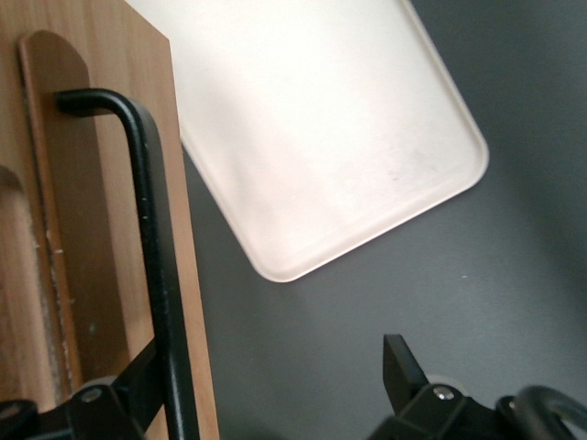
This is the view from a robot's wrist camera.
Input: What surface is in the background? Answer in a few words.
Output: A plain, dark grey surface
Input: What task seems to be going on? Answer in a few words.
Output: Opening or closing a wooden door
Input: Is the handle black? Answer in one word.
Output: Yes
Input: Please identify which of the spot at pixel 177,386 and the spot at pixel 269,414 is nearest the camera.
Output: The spot at pixel 177,386.
